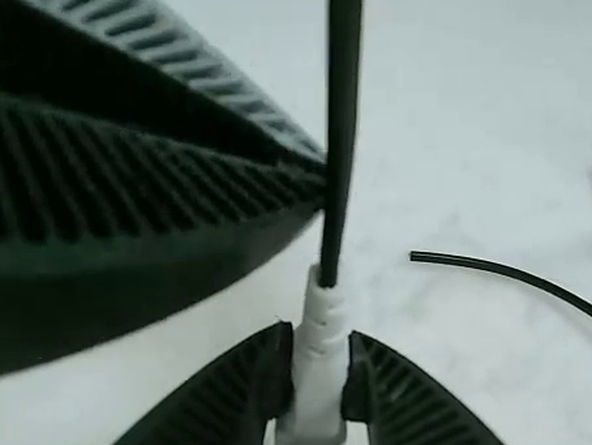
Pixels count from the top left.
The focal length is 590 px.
Along the viewing direction, how far away is the plug at pixel (312, 398)? Report lengths in inches. Round it. Use a full sentence.
In this image, the depth of the plug at pixel (312, 398) is roughly 5 inches.
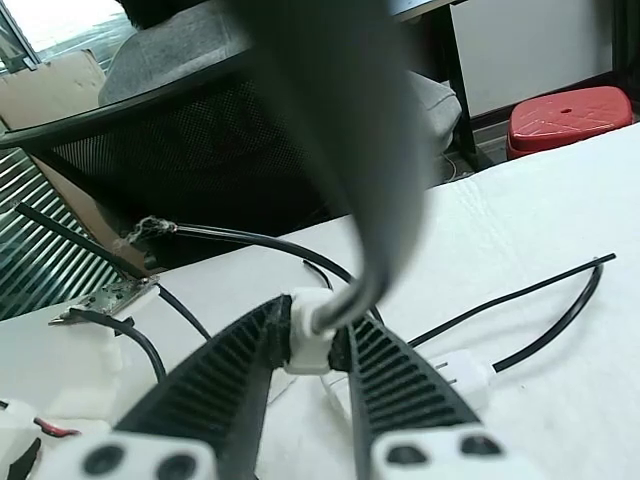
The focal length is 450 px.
Along the viewing direction, how far away is the loose two-prong plug at pixel (465, 375)? Report lengths in inches. Round it. Use a full sentence.
In this image, the depth of the loose two-prong plug at pixel (465, 375) is roughly 9 inches.
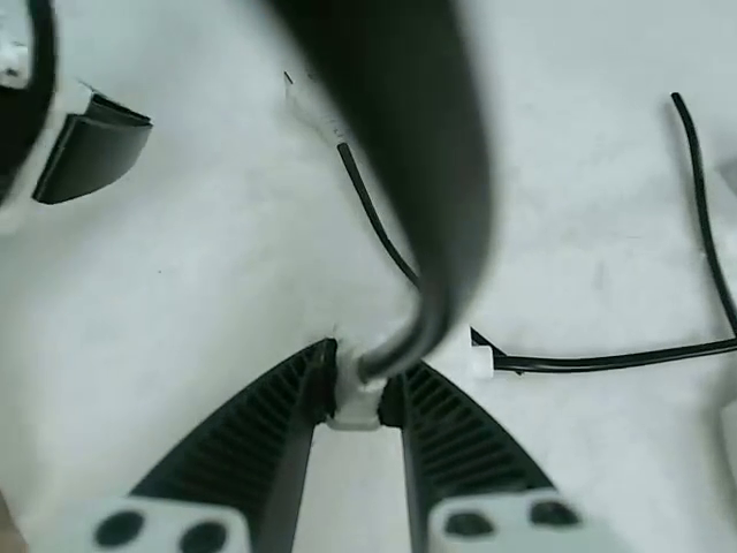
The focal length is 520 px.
Along the viewing direction, how far away is the plug at pixel (356, 401)? Report lengths in inches. Round it. Use a full sentence.
In this image, the depth of the plug at pixel (356, 401) is roughly 5 inches.
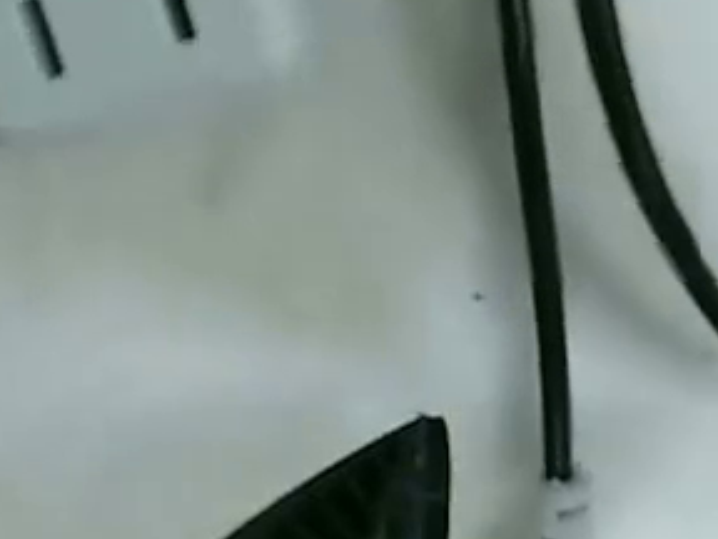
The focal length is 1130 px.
Along the viewing direction, how far away is the surface at (325, 338)? Report lengths in inches. Round it. Use a full sentence.
In this image, the depth of the surface at (325, 338) is roughly 5 inches.
